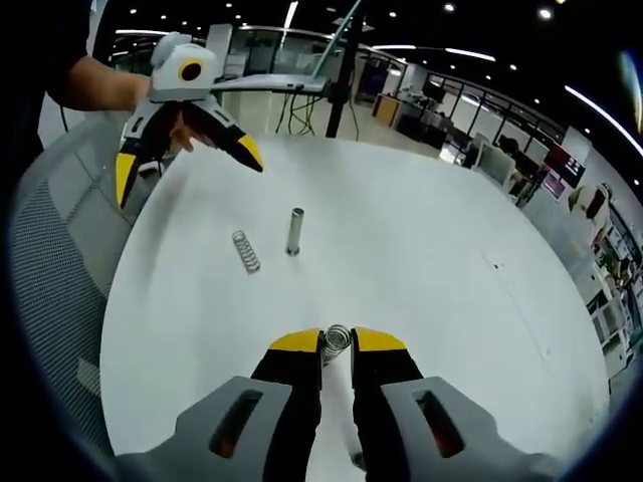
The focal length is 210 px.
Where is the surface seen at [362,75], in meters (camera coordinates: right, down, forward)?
(0.828, -4.254, 4.372)

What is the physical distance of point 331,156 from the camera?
0.473 meters

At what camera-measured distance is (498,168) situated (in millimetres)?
1619

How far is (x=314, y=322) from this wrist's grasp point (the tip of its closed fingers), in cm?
6.3

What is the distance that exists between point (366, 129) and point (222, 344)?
14.087 ft

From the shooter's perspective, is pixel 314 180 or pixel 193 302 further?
pixel 314 180

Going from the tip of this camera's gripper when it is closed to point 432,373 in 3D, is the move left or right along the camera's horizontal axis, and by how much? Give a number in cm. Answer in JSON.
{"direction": "right", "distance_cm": 9.6}

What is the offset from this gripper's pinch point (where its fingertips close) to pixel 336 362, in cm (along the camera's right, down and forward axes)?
(0.1, 4.5, 3.3)

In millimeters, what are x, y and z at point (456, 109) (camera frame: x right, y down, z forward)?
(3376, -3418, 4203)

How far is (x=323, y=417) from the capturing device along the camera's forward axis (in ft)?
0.396

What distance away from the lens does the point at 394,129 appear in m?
4.316

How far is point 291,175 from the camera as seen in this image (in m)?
0.367

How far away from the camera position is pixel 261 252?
228 millimetres

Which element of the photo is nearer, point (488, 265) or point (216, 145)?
point (216, 145)

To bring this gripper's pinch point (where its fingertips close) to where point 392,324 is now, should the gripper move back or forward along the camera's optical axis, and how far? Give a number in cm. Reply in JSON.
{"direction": "forward", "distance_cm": 7.1}

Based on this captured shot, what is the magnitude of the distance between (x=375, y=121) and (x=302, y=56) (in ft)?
7.878

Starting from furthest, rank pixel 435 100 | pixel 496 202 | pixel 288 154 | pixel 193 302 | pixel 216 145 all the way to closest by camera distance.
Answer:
pixel 435 100
pixel 496 202
pixel 288 154
pixel 216 145
pixel 193 302

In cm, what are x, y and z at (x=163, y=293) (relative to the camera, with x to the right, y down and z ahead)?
(-16.7, 5.6, 15.7)

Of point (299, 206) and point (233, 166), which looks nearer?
point (299, 206)

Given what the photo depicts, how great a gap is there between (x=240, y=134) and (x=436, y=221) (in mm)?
357

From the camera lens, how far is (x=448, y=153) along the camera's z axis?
4.277 metres

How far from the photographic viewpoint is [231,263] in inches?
8.16

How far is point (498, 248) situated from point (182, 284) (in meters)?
0.563

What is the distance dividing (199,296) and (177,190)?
206 mm

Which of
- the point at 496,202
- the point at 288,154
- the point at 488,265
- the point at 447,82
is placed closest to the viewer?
the point at 488,265

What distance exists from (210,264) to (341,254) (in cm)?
15.0

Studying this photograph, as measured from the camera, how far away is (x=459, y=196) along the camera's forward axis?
20.00 inches
